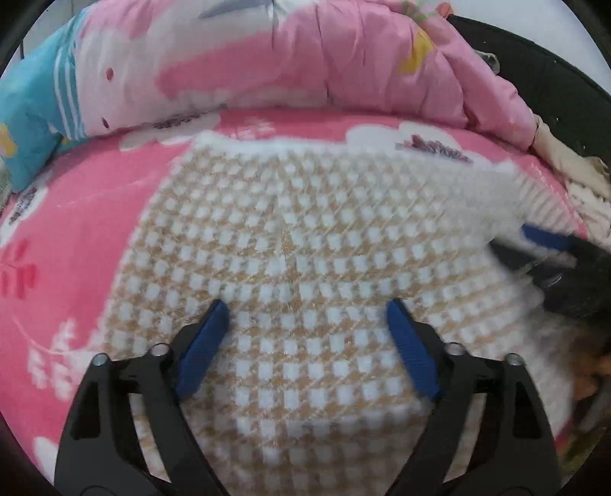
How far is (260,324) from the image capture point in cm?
11.4

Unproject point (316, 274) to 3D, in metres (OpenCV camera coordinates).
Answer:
(0.005, 0.017, 0.127)

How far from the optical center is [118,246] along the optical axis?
0.154 meters

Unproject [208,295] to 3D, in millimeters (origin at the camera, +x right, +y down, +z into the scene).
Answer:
(-55, 30, 121)

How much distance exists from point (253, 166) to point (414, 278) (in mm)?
138

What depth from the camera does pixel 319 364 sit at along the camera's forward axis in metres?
0.101

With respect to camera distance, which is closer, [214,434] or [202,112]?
[214,434]

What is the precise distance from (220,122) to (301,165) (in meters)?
0.207

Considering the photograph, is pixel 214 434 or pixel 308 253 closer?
pixel 214 434

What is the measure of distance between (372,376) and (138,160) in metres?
0.349

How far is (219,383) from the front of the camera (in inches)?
3.67

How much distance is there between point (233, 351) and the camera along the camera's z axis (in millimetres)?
104

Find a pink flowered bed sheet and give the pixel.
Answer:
(76, 237)

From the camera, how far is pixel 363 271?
0.420 ft

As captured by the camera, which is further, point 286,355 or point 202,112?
point 202,112

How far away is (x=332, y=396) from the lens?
0.301ft

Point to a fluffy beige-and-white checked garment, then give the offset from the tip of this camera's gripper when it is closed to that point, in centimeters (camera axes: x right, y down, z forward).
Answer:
(306, 237), offset (0.0, -3.8, 1.0)

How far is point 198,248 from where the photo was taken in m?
0.133

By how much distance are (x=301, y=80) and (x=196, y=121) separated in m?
0.173
